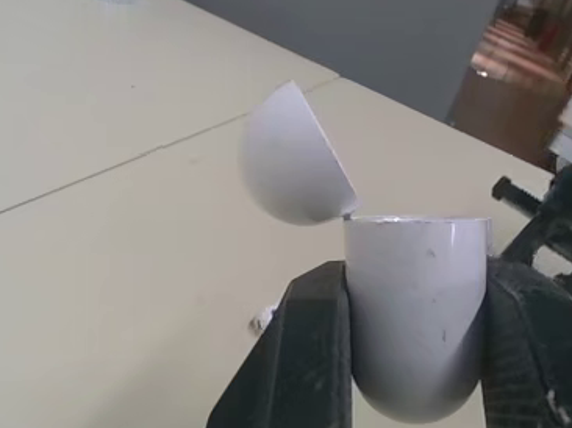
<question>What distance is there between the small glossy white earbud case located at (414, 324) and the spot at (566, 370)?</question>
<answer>approximately 2 centimeters</answer>
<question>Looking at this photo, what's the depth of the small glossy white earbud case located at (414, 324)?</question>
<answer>approximately 8 centimeters</answer>
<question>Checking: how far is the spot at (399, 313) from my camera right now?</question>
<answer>approximately 8 centimeters</answer>
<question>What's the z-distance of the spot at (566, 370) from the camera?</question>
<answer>approximately 6 centimeters</answer>
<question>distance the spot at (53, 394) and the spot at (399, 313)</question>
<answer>approximately 18 centimeters</answer>
